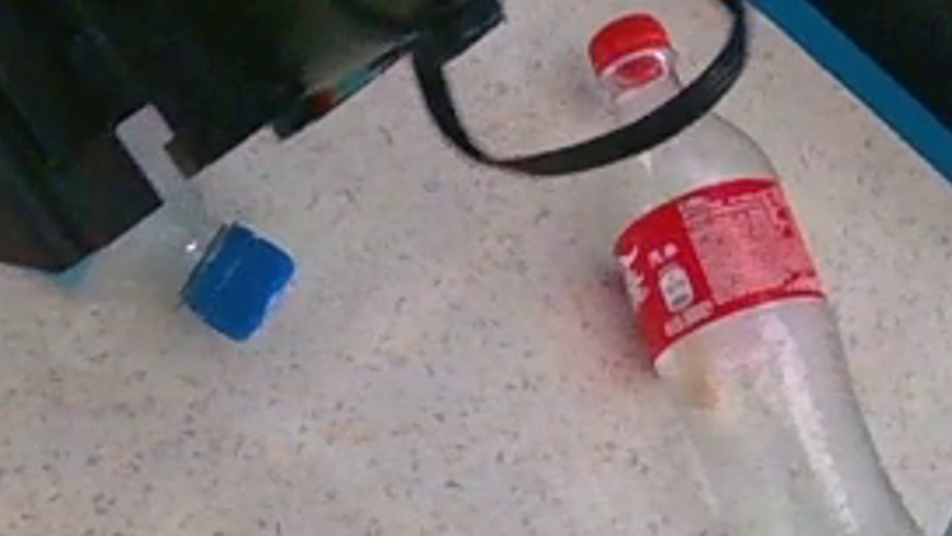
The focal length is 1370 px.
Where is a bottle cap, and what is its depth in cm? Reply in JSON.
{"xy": [243, 278], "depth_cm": 39.7}
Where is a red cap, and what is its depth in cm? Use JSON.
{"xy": [631, 33], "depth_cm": 50.7}
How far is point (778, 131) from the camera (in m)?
0.574
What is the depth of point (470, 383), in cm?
45.6
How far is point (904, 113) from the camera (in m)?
0.621
